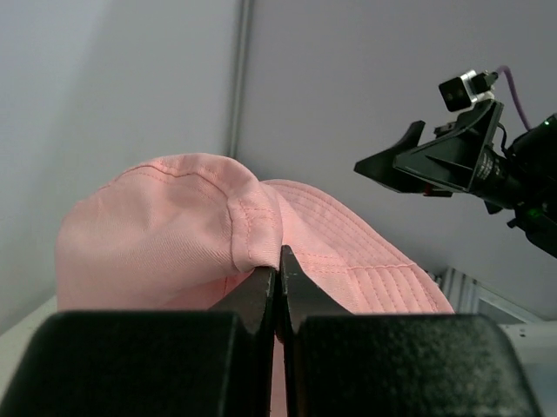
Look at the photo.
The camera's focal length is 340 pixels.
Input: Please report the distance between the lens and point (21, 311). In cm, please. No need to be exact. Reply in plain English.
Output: Point (21, 311) sits about 64 cm away.
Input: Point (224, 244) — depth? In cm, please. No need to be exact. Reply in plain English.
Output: Depth: 13 cm.
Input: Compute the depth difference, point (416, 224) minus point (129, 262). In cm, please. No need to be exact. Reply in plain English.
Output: Approximately 77 cm.
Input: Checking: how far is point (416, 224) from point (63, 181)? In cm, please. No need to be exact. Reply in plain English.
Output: About 82 cm apart.
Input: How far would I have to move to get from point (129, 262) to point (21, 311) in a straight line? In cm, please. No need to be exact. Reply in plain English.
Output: Around 68 cm.
